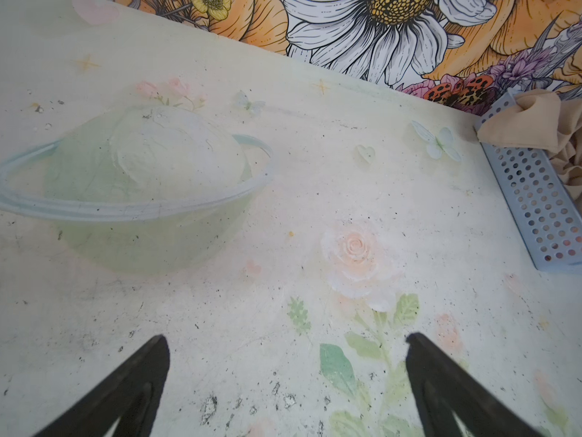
Find the distance between point x=94, y=194 and point x=480, y=327. (Unit: m) Round it. Digits only. -> 0.48
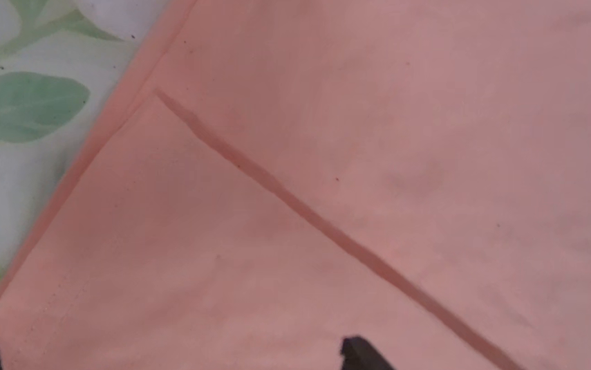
Find the distance between point x=8, y=48 and point x=50, y=311. (Unit: m) Round it. Digits only. -> 0.08
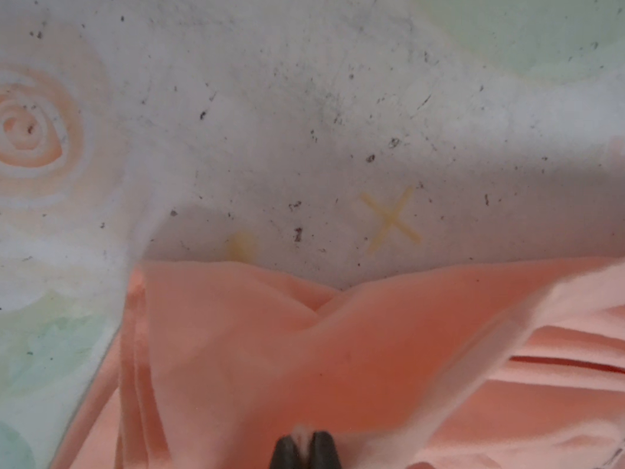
Find the distance between point x=235, y=139 and point x=21, y=94. (Unit: m) Round it. Digits only. -> 0.07
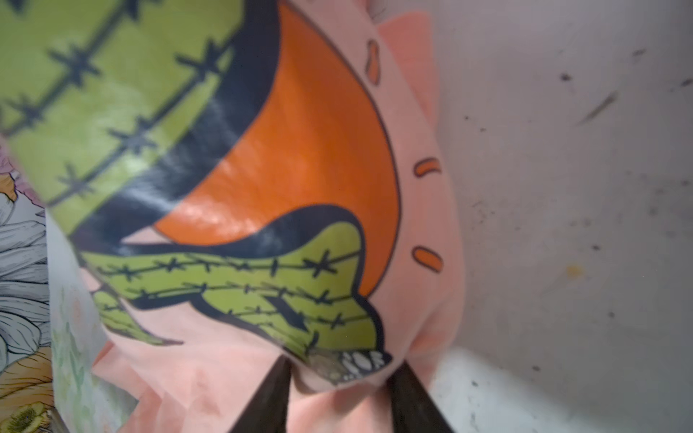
Find the distance between point x=222, y=264 and point x=476, y=266. (Unit: m) Round it. Digits only. -> 0.09
